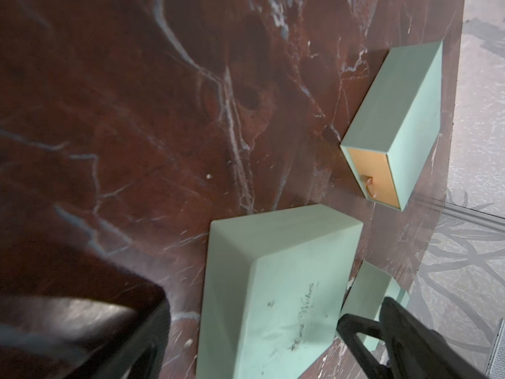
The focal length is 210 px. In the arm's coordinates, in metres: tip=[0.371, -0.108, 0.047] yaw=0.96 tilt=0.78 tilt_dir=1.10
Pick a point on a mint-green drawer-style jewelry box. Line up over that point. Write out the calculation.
Mint-green drawer-style jewelry box: pixel (389, 138)
Spot straight below the gripper: (274, 308)
Offset right in the image ≈ 0.104 m
Offset up in the image ≈ 0.059 m
Image right, in the arm's axes = (cos(yaw), sin(yaw)) = (cos(0.96), sin(0.96)) = (0.574, 0.819)
Image up, in the arm's axes = (-sin(yaw), cos(yaw)) = (-0.819, 0.574)
Move = offset right × image right + offset up × image up = 0.104 × (0.574, 0.819) + 0.059 × (-0.819, 0.574) = (0.011, 0.119) m
Target = tip + move = (0.371, -0.108) + (0.011, 0.119) = (0.382, 0.011) m
Distance to move = √(0.011² + 0.119²) = 0.120 m
Lined up already (within 0.02 m)? 0.120 ≥ 0.02, so no
